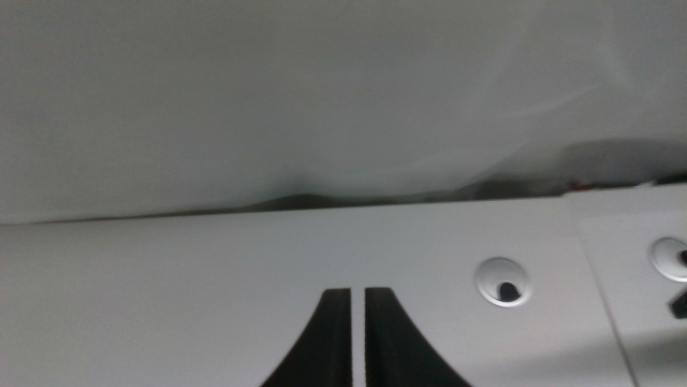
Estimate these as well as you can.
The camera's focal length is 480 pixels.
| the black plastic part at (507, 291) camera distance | 51.8 centimetres |
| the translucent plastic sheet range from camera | 40.8 centimetres |
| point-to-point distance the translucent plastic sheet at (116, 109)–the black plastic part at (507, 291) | 41.8 centimetres |
